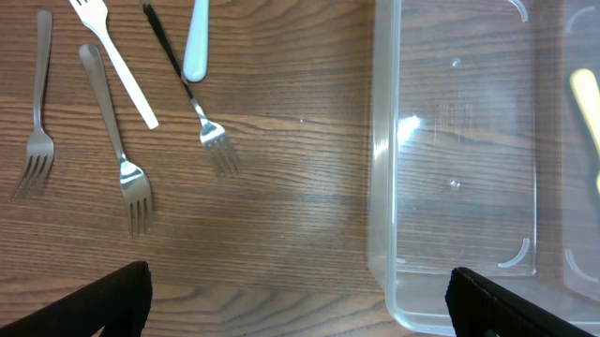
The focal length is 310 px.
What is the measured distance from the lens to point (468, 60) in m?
0.300

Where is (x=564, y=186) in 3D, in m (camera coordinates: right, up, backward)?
(0.257, -0.017, -0.294)

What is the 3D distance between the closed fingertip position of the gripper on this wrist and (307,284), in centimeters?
19.7

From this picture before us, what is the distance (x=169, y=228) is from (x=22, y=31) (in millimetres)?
237

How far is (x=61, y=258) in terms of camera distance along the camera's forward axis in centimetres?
27.3

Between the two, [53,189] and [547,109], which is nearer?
[53,189]

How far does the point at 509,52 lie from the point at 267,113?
0.250 meters

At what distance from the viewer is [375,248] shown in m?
0.281

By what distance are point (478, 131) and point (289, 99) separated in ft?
0.613

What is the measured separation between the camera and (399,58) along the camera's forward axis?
29.8 centimetres

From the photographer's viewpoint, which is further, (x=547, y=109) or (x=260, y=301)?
(x=547, y=109)

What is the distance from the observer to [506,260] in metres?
0.287

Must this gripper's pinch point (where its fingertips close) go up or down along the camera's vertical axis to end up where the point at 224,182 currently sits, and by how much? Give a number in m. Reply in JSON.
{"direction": "up", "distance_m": 0.022}

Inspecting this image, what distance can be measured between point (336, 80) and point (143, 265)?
24.7 centimetres

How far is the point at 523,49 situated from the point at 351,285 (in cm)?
29.1

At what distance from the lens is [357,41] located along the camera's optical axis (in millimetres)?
298

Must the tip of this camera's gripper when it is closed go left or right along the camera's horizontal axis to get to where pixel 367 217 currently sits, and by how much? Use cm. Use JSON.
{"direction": "right", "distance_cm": 6.3}

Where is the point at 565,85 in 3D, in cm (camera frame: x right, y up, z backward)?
(26.5, 8.4, -30.2)

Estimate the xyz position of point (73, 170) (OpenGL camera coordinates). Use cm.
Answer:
(-21.1, -0.1, -27.9)

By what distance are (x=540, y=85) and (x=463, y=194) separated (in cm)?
13.7

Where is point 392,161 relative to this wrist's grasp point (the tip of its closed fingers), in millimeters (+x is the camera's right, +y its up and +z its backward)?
(60, 39, -102)

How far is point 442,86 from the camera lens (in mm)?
298

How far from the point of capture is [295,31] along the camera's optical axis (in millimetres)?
297

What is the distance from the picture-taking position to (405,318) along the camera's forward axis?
0.185m
